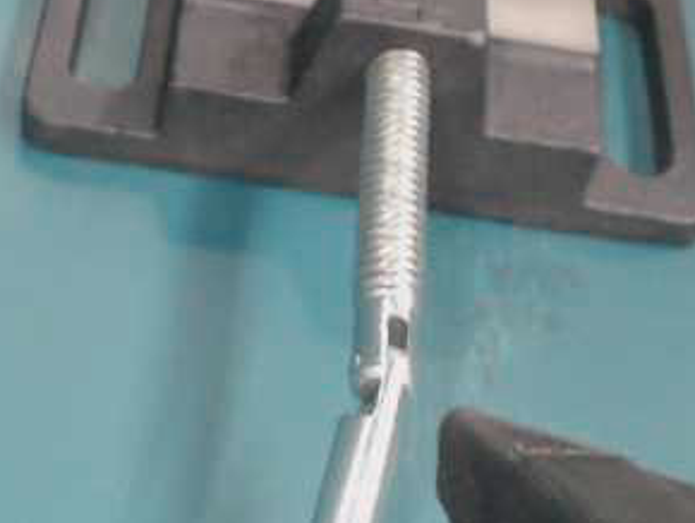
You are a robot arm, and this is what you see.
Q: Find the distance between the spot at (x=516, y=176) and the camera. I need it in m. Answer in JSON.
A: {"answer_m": 0.357}
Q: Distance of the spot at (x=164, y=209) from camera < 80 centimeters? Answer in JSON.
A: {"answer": true}
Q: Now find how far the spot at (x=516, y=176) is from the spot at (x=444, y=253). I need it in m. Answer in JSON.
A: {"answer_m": 0.024}
